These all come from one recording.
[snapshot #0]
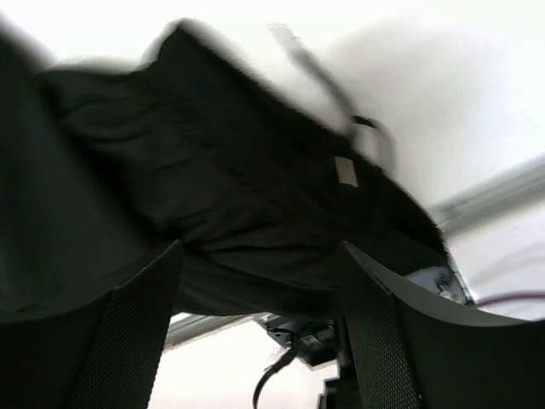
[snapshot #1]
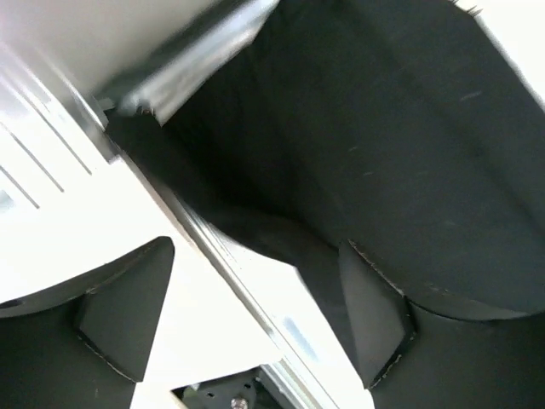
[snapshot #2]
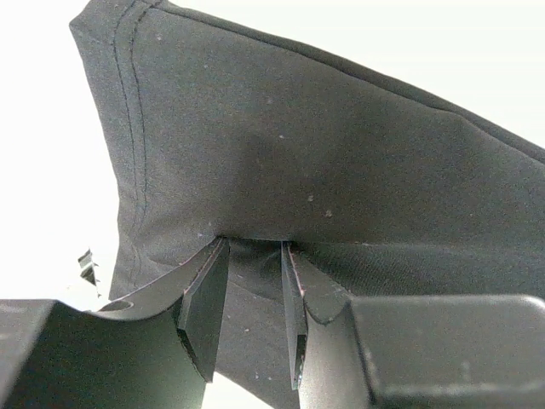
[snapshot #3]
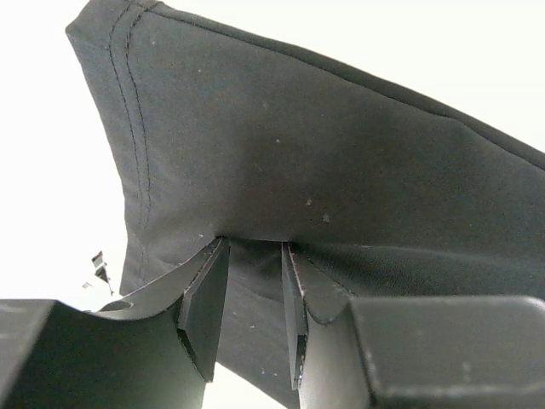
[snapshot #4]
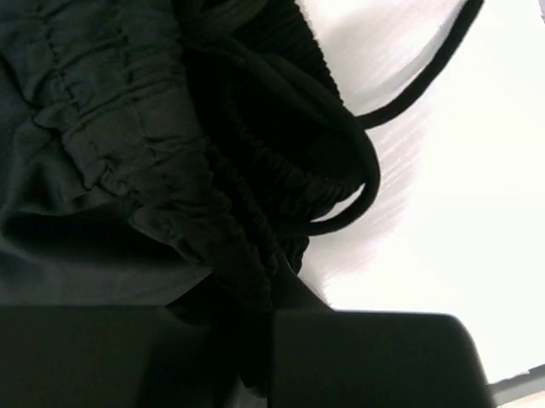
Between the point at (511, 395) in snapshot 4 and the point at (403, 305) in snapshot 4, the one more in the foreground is the point at (403, 305) in snapshot 4.
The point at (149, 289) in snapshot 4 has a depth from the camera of 143 mm.
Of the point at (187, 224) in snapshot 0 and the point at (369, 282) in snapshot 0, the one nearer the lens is the point at (369, 282) in snapshot 0.
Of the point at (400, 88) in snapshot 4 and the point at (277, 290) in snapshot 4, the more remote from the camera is the point at (400, 88) in snapshot 4.
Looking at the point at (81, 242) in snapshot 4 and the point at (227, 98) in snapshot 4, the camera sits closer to the point at (227, 98) in snapshot 4.
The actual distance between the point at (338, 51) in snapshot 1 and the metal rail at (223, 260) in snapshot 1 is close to 156 mm.
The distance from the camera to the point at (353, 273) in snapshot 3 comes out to 145 mm.
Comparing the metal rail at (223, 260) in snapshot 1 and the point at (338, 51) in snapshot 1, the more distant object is the metal rail at (223, 260) in snapshot 1.
